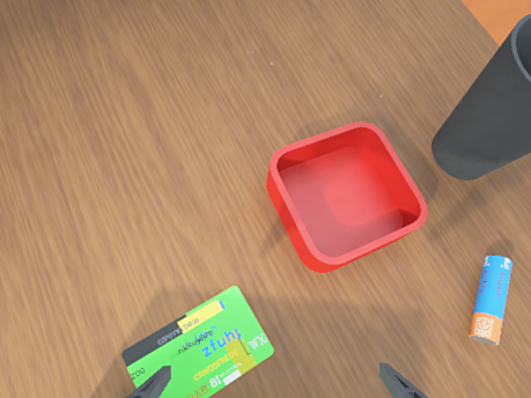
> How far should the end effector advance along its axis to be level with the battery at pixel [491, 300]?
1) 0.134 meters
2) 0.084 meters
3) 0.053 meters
2
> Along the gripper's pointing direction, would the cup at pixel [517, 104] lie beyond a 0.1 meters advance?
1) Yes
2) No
2
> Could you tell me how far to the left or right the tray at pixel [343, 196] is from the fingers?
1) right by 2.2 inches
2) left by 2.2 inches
1
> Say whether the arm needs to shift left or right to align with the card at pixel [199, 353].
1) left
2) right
1
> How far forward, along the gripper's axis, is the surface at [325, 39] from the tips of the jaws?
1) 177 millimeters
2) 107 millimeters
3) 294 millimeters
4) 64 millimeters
1
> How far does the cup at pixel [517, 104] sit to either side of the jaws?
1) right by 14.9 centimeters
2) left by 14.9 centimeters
1
